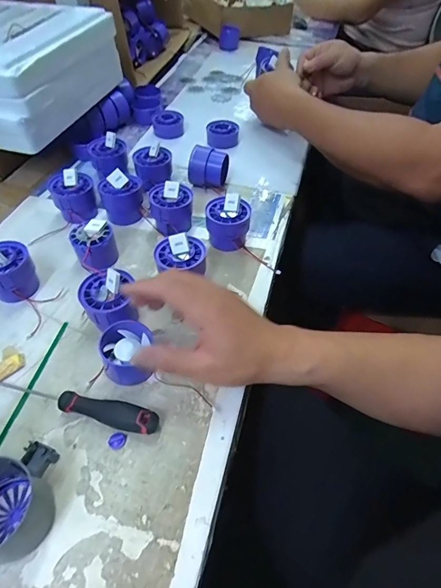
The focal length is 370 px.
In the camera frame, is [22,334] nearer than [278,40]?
Yes

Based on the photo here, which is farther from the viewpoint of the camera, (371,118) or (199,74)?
(199,74)

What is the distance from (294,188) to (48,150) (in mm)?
408

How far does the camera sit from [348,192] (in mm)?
739

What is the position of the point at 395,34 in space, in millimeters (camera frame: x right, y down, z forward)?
(621, -919, 1295)

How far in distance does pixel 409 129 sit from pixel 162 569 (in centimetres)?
53.6

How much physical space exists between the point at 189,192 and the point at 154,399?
0.27m

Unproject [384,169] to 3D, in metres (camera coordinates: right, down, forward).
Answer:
(0.222, -0.169, 0.494)

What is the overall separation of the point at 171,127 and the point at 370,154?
0.34 m

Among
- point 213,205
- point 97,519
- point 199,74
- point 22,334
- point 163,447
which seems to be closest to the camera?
point 97,519

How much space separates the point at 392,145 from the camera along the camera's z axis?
1.569 feet

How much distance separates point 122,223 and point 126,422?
0.28 m

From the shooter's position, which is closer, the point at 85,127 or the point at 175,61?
the point at 85,127

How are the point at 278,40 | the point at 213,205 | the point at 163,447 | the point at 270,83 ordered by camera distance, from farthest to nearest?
the point at 278,40 > the point at 270,83 > the point at 213,205 > the point at 163,447

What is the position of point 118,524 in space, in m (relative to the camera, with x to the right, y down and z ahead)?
(-0.078, 0.175, 0.277)

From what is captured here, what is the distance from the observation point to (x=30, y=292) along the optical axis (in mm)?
423

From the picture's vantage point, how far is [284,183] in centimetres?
56.0

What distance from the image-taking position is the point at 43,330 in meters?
0.39

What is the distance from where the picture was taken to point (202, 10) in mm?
1001

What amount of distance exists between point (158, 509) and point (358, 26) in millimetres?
1562

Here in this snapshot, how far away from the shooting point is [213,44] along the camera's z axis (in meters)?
0.97

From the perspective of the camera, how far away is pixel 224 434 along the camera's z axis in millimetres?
322

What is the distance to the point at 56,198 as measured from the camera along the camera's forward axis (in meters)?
0.47
